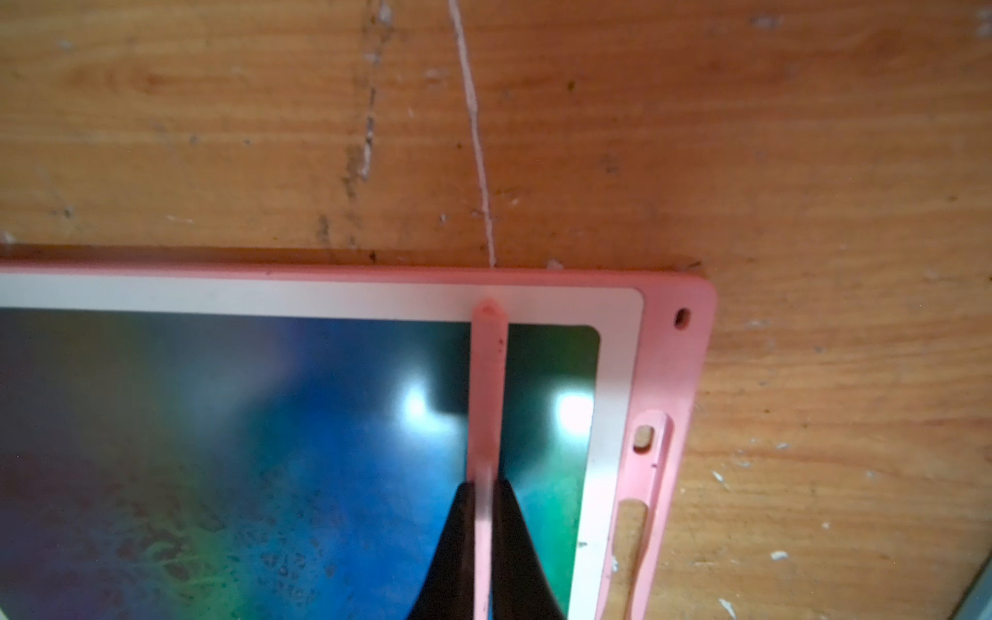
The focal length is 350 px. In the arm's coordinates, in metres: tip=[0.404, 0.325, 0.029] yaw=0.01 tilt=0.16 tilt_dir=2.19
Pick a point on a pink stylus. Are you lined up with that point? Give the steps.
Pink stylus: pixel (489, 386)
Spot straight below the gripper: (491, 479)
Offset right in the picture ~ -0.001 m
Offset up in the picture ~ 0.031 m
Picture right, in the arm's axes = (cos(yaw), sin(yaw)) = (cos(0.01), sin(0.01)) = (1.000, 0.010)
Picture up, in the arm's axes = (-sin(yaw), cos(yaw)) = (-0.010, 1.000)
Move = offset right * picture right + offset up * picture up = -0.001 * (1.000, 0.010) + 0.031 * (-0.010, 1.000) = (-0.001, 0.031) m
Target = tip + move = (0.404, 0.325) + (-0.001, 0.031) = (0.403, 0.356) m
Length of the move = sqrt((-0.001)**2 + 0.031**2) = 0.031 m
Lined up (within 0.02 m)? 0.031 >= 0.02, so no
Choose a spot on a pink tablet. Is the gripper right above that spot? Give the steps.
Pink tablet: pixel (669, 344)
Spot straight below the gripper: (491, 479)
Offset right in the picture ~ 0.042 m
Offset up in the picture ~ 0.043 m
Picture right, in the arm's axes = (cos(yaw), sin(yaw)) = (cos(0.01), sin(0.01)) = (1.000, 0.010)
Picture up, in the arm's axes = (-sin(yaw), cos(yaw)) = (-0.010, 1.000)
Move = offset right * picture right + offset up * picture up = 0.042 * (1.000, 0.010) + 0.043 * (-0.010, 1.000) = (0.042, 0.043) m
Target = tip + move = (0.404, 0.325) + (0.042, 0.043) = (0.446, 0.368) m
Length of the move = sqrt(0.042**2 + 0.043**2) = 0.060 m
Lined up (within 0.02 m)? 0.060 >= 0.02, so no
